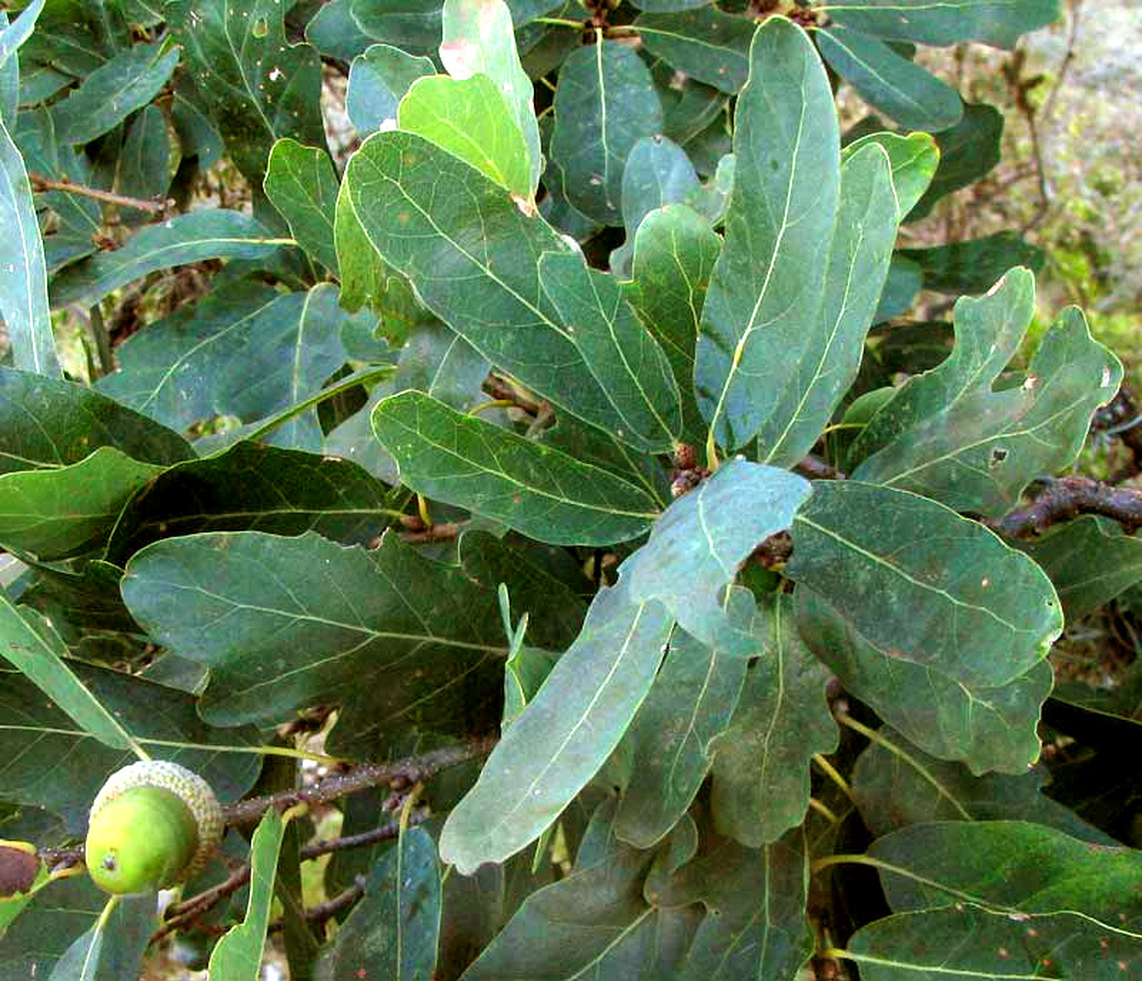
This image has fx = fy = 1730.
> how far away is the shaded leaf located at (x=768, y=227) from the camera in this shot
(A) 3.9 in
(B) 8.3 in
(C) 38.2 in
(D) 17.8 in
B
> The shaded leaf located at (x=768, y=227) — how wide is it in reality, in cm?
2.0 cm
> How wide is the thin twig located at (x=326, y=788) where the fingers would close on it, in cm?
0.3 cm
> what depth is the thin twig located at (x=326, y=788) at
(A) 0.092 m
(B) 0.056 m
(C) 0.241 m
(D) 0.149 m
C
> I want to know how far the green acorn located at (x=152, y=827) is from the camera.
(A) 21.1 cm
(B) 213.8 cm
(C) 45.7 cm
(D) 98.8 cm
A
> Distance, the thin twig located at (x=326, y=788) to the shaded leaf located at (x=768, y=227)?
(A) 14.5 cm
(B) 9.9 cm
B
